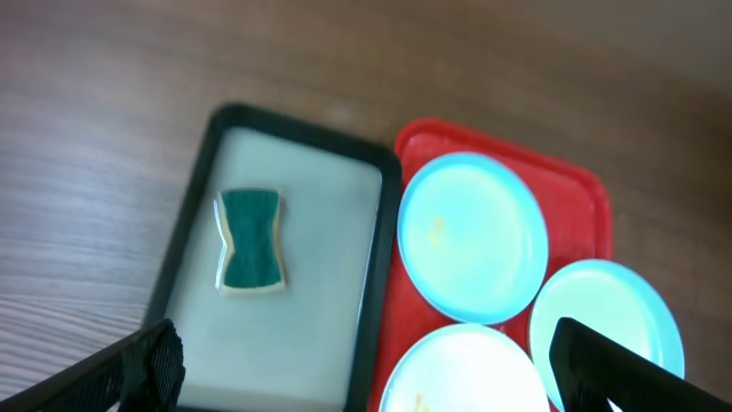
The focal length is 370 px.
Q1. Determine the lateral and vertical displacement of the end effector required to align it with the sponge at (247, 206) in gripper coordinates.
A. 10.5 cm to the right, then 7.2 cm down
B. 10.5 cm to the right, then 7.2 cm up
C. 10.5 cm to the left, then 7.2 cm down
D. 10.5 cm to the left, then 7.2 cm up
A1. C.

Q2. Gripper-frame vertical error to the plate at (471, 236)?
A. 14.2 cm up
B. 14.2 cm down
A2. B.

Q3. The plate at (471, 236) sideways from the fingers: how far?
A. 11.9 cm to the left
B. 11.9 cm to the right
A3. B.

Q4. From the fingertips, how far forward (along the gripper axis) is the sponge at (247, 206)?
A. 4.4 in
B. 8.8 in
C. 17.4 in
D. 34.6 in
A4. B.

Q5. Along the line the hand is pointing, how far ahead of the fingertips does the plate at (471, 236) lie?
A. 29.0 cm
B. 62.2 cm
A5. A.

